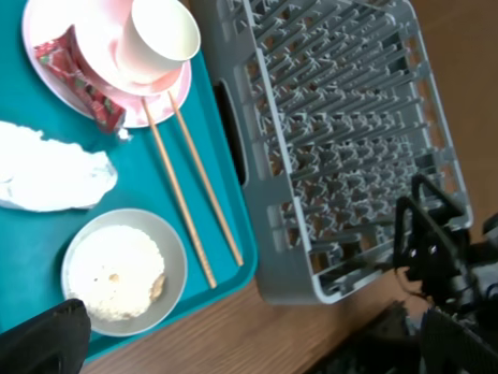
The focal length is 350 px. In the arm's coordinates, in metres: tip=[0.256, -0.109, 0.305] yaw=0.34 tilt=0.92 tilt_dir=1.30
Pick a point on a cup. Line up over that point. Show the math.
Cup: at (159, 43)
Going straight down, the gripper lands at: (58, 291)
Error right in the picture ≈ 0.043 m
Error up in the picture ≈ 0.245 m
Picture right, in the arm's axes = (cos(yaw), sin(yaw)) = (cos(0.34), sin(0.34)) = (0.943, 0.333)
Picture up, in the arm's axes = (-sin(yaw), cos(yaw)) = (-0.333, 0.943)
Move = error right · picture right + error up · picture up = 0.043 · (0.943, 0.333) + 0.245 · (-0.333, 0.943) = (-0.041, 0.245) m
Target = tip + move = (0.256, -0.109) + (-0.041, 0.245) = (0.215, 0.136) m
Distance to move = √((-0.041)² + 0.245²) = 0.248 m
Lined up already (within 0.02 m)? 0.248 ≥ 0.02, so no
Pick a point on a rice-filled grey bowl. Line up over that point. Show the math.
Rice-filled grey bowl: at (134, 218)
Going straight down, the gripper lands at: (58, 291)
Error right in the picture ≈ 0.060 m
Error up in the picture ≈ 0.076 m
Picture right, in the arm's axes = (cos(yaw), sin(yaw)) = (cos(0.34), sin(0.34)) = (0.943, 0.333)
Picture up, in the arm's axes = (-sin(yaw), cos(yaw)) = (-0.333, 0.943)
Move = error right · picture right + error up · picture up = 0.060 · (0.943, 0.333) + 0.076 · (-0.333, 0.943) = (0.031, 0.092) m
Target = tip + move = (0.256, -0.109) + (0.031, 0.092) = (0.287, -0.017) m
Distance to move = √(0.031² + 0.092²) = 0.097 m
Lined up already (within 0.02 m)? 0.097 ≥ 0.02, so no
